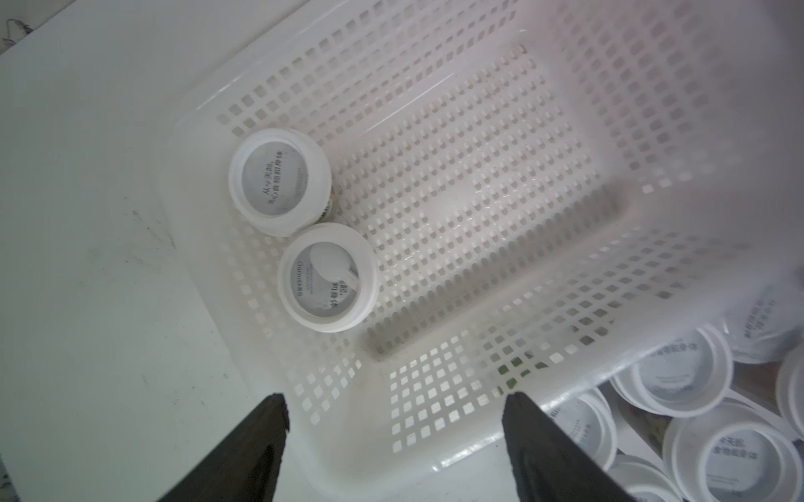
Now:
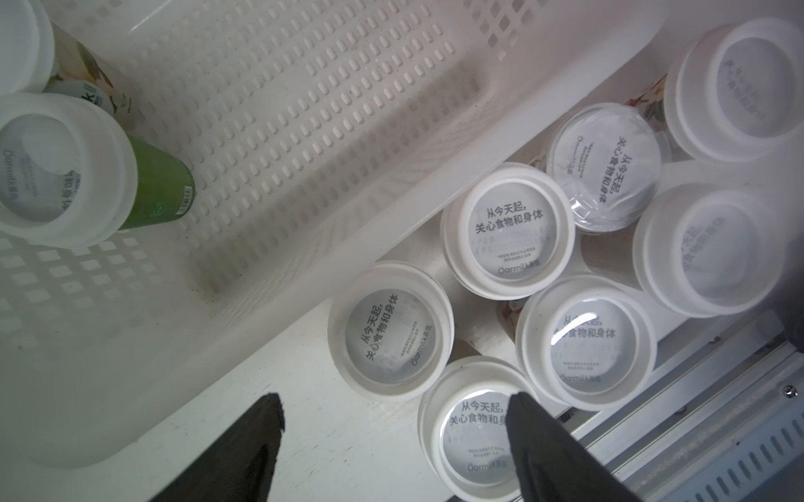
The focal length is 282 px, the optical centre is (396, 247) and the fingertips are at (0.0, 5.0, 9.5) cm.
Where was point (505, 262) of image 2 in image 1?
[661, 383]
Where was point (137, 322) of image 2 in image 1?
[347, 383]
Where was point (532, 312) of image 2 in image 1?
[684, 428]
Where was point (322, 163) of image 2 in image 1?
[477, 258]
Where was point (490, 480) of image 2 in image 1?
out of view
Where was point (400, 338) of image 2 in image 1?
[566, 431]
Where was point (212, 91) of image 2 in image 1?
[397, 193]
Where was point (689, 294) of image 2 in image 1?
out of view
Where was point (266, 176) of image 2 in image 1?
[432, 265]
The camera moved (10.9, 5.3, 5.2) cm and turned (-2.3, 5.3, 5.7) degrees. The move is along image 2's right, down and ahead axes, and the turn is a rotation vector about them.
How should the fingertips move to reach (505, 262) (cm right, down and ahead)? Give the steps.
In image 1: (661, 383)
Lens distortion: small
Without the rotation = (661, 383) rotated by (2.3, -5.3, -5.7) degrees = (622, 336)
Parallax in x = 622 - 505 = 117 px
Pixels from centre = 622 - 396 = 226 px
Depth = (focal length · move right - pixels from centre · move ahead) / parallax = (282 · 10.9 - 226 · 5.2) / 117 = (3073.8 - 1175.2) / 117 = 1898.6 / 117 = 16.2 cm
Right of the camera = (x - centre x) · depth / focal length = (505 - 396) · 16.2 / 282 = 6.3 cm
Down from the camera = (y - centre y) · depth / focal length = (262 - 247) · 16.2 / 282 = 0.9 cm
Offset = (right, down, depth) - fingertips = (6.3, 0.9, 16.2) - (0.0, 5.0, 9.5) = (6.3, -4.1, 6.7) cm
Would the fingertips close on that exact spot? no
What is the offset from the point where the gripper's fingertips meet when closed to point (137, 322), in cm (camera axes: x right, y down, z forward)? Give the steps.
In image 1: (347, 383)
Lens distortion: small
Without the rotation = (347, 383) rotated by (2.3, -5.3, -5.7) degrees = (334, 377)
Parallax in x = 334 - 137 = 197 px
Pixels from centre = 334 - 396 = -62 px
Depth = (focal length · move right - pixels from centre · move ahead) / parallax = (282 · 10.9 - (-62) · 5.2) / 197 = (3073.8 - (-322.4)) / 197 = 3396.2 / 197 = 17.2 cm
Right of the camera ≈ -15.9 cm
Down from the camera ≈ 4.3 cm
Offset = (right, down, depth) - fingertips = (-15.9, 4.3, 17.2) - (0.0, 5.0, 9.5) = (-15.9, -0.7, 7.7) cm
Would the fingertips close on that exact spot? no
